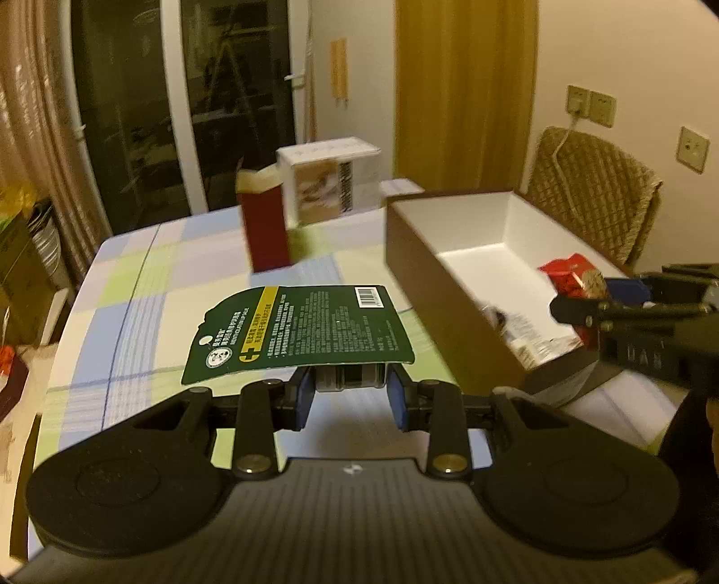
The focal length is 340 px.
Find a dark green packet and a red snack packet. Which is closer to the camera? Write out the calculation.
Dark green packet: at (265, 327), depth ≈ 15.4 cm
Red snack packet: at (575, 276), depth ≈ 18.4 cm
Depths: 15.4 < 18.4
Closer: dark green packet
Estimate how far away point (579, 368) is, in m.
0.256
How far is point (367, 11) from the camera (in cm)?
70.1
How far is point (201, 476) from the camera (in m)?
0.052
